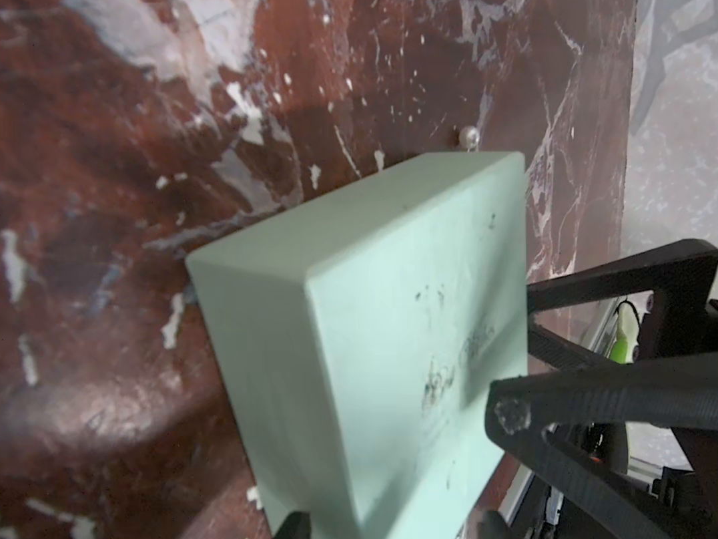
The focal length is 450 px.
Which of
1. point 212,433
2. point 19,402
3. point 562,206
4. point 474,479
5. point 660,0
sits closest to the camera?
point 19,402

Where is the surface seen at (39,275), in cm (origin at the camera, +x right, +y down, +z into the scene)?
(-5.0, 0.1, 7.5)

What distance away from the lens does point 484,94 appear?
0.18 m

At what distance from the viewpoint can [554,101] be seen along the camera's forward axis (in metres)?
0.26

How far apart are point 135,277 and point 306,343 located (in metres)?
0.04

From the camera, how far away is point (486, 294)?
12.2 centimetres

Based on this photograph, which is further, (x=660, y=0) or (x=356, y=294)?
(x=660, y=0)

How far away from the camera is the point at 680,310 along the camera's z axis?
0.488ft

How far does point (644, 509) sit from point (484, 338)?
54mm

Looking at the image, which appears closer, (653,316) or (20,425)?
(20,425)

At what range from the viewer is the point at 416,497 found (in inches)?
4.14

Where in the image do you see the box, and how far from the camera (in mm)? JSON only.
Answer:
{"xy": [380, 352], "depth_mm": 87}

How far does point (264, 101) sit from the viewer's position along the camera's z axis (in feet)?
0.34

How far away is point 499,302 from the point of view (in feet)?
0.43

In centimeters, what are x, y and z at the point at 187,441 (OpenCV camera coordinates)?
(-3.6, 3.4, 9.8)

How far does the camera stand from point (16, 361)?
74 millimetres

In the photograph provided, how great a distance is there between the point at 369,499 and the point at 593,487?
0.06 meters

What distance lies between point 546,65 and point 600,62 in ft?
0.41
